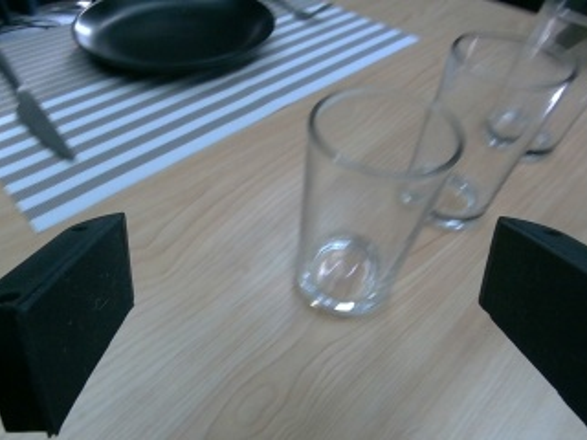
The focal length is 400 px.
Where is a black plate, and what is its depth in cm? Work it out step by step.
Pixel: (147, 35)
Edges: (74, 36), (266, 36)
Span in pixels = 266 − 74 = 192 px
True span ≈ 19.5 cm
Distance = focal length × true span ÷ span in pixels = 400 × 19.5 ÷ 192 = 40.6 cm
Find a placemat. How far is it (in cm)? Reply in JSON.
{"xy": [136, 123], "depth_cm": 34.3}
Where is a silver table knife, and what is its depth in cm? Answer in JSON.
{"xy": [33, 116], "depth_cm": 34.3}
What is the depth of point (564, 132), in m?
0.311
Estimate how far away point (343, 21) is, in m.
0.501
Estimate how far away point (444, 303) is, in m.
0.235
